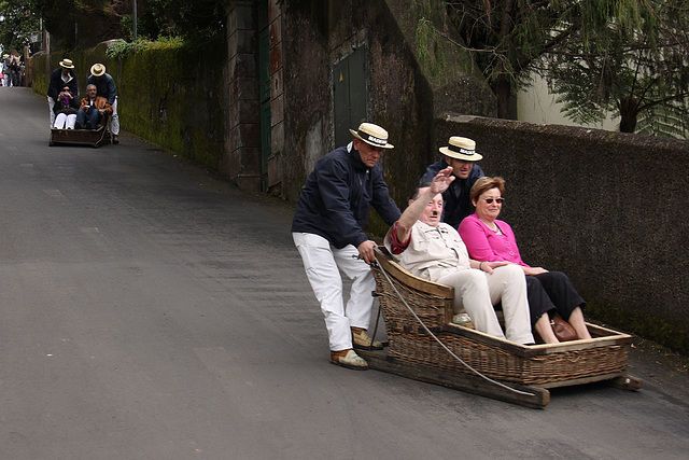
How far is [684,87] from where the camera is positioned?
9.77m

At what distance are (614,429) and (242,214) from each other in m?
9.16

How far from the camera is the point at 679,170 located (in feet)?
25.2

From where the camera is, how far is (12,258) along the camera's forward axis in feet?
34.7

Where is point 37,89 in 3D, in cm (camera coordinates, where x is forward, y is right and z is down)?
(4088, -1222, -556)

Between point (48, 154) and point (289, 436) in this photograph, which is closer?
point (289, 436)

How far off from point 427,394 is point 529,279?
1039mm

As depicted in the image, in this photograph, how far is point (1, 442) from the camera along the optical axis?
17.4ft

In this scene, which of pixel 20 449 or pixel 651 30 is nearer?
pixel 20 449

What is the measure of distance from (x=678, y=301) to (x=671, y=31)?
2858mm

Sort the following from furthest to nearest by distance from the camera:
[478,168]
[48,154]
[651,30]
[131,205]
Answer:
[48,154], [131,205], [651,30], [478,168]

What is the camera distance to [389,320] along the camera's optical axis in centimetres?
711

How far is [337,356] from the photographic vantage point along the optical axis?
281 inches

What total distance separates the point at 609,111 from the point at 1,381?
677cm

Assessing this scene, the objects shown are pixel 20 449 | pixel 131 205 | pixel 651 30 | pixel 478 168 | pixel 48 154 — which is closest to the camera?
pixel 20 449

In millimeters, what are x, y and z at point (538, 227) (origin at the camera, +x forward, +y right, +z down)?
(9344, 1765, -20)

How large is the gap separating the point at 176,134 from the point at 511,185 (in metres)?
13.8

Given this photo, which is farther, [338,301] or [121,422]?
[338,301]

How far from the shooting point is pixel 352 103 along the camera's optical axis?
1345 cm

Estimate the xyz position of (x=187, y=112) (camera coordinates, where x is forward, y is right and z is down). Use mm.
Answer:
(21469, -3270, -2449)

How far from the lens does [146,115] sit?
81.0 ft

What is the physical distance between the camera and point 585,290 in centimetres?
881

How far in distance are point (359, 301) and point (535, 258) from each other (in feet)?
8.17
